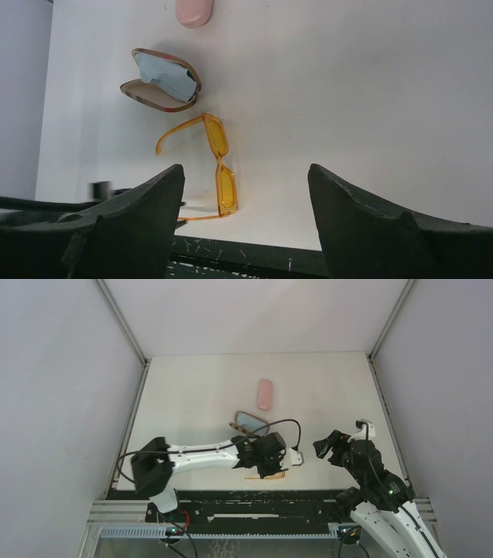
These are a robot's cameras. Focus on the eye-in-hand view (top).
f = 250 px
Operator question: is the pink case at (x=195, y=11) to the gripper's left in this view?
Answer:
Yes
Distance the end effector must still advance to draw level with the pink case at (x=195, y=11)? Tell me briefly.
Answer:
0.329 m in the pointing direction.
